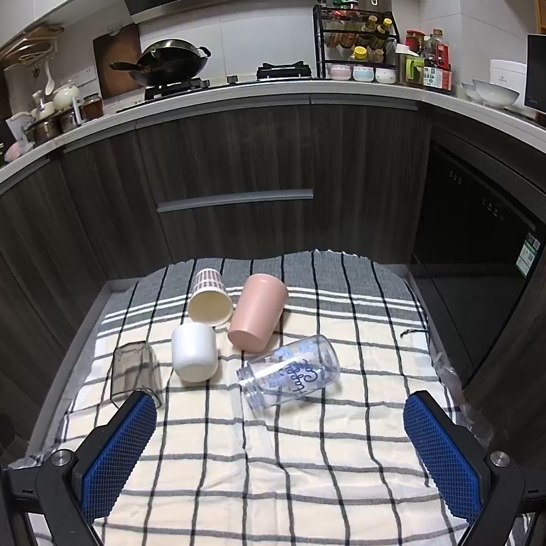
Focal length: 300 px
The estimated width of the pink cup at pixel [264, 296] is 6.5 cm.
The physical length of the pink cup at pixel [264, 296] comes to roughly 11.9 cm.
Looking at the pink cup at pixel [264, 296] and the cloth at pixel [311, 502], the one further back is the pink cup.
Out of the patterned paper cup at pixel [210, 305] and the white cup at pixel [193, 341], the one further from the camera is the patterned paper cup.
The distance from the camera to the dishwasher at pixel [485, 221] is 59.3 cm.
